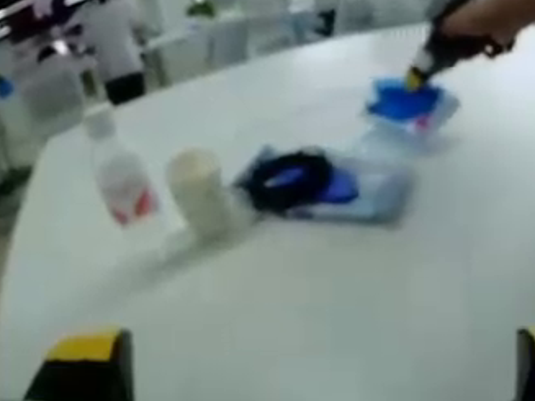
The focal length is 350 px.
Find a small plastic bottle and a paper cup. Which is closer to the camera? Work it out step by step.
Small plastic bottle: at (118, 175), depth ≈ 28.8 cm
Paper cup: at (202, 195), depth ≈ 34.4 cm
Comparison: 28.8 < 34.4
Closer to the camera: small plastic bottle
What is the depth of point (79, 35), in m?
2.028
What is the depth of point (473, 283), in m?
0.279
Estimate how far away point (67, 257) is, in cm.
37.0
